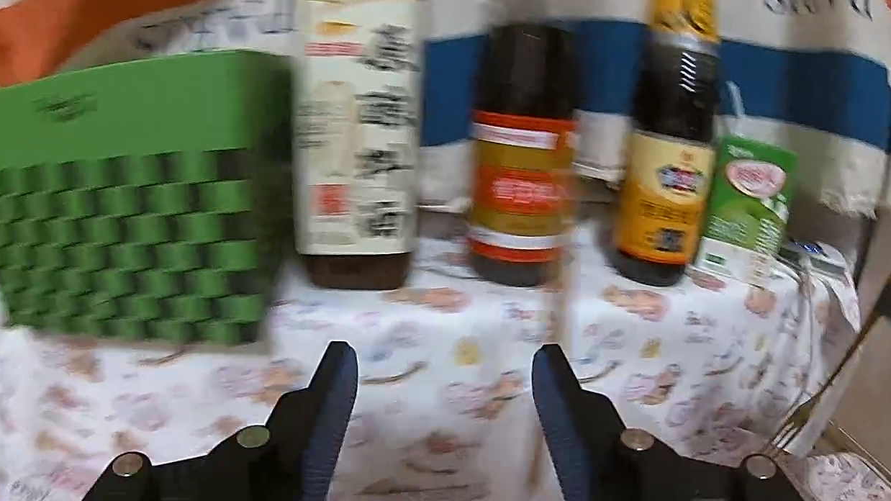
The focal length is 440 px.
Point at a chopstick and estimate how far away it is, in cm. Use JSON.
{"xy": [555, 309], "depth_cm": 24.4}
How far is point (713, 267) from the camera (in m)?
0.30
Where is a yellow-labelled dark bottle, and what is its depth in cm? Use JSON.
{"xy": [674, 119], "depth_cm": 23.9}
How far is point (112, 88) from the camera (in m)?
0.14
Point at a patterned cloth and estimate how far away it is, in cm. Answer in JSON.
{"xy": [458, 407], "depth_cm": 25.4}
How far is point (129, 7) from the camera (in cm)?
20.9
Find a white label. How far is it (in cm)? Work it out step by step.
Pixel: (360, 104)
Endpoints: (295, 121), (418, 125)
Size in the image = √((418 − 295)² + (125 − 121)²) = 123 px
Actual size ≈ 6.4 cm
Distance = focal length × actual size ÷ size in the image = 440 × 6.4 ÷ 123 = 22.9 cm
